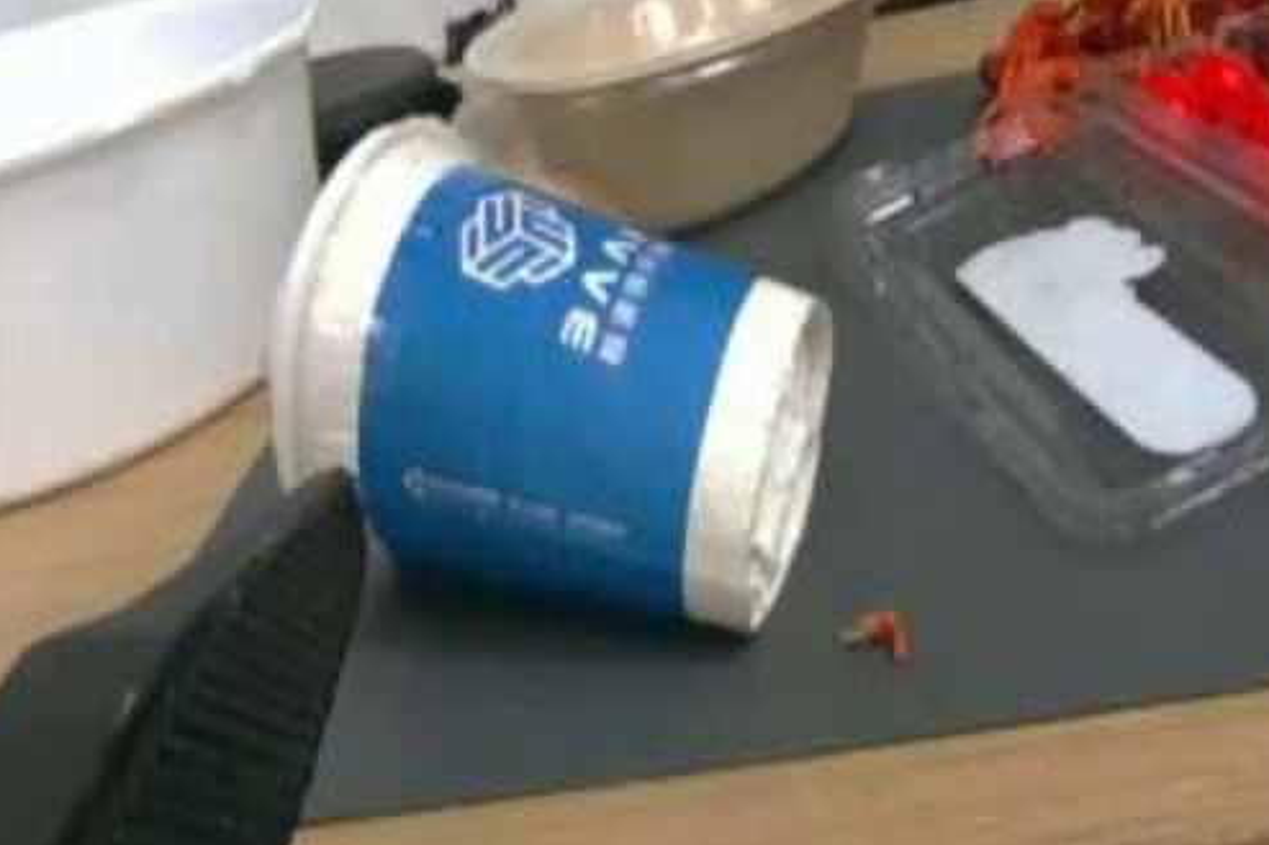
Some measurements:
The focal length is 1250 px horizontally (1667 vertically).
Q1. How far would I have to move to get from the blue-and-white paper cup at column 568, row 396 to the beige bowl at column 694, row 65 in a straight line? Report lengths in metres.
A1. It comes to 0.188 metres.

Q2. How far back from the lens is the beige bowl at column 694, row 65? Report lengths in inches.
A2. That's 17.7 inches.

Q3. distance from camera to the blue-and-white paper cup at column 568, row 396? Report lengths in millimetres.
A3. Somewhere near 281 millimetres.

